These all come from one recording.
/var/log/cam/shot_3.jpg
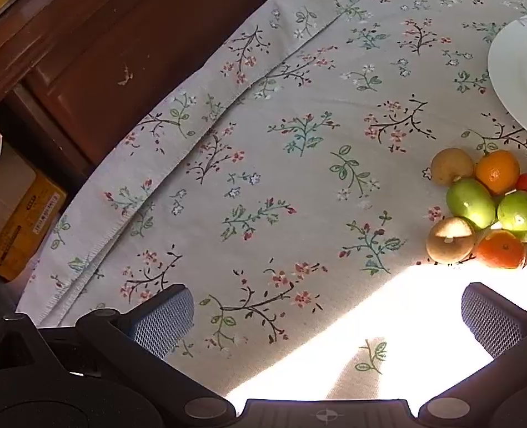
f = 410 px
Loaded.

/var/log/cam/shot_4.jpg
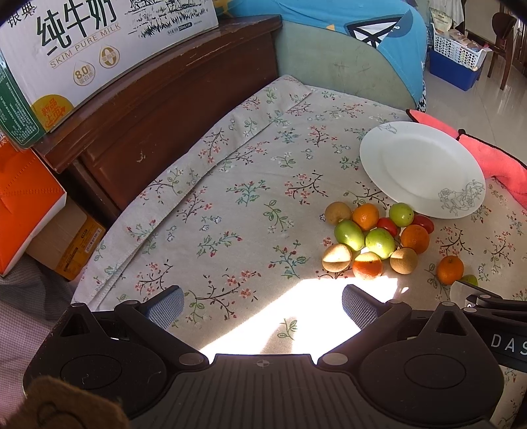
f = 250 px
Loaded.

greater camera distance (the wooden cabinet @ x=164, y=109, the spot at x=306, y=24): the spot at x=306, y=24
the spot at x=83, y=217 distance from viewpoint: 0.34 metres
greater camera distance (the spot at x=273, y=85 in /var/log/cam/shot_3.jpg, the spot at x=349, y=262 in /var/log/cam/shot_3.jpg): the spot at x=273, y=85 in /var/log/cam/shot_3.jpg
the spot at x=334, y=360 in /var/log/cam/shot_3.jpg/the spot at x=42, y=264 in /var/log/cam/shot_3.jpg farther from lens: the spot at x=42, y=264 in /var/log/cam/shot_3.jpg
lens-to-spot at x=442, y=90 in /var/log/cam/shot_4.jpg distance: 1.09 metres
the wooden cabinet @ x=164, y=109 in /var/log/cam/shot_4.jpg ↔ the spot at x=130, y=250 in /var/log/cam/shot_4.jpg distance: 0.19 metres
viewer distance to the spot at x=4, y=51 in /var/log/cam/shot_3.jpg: 0.21 metres
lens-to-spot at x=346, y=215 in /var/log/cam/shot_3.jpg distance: 0.28 metres
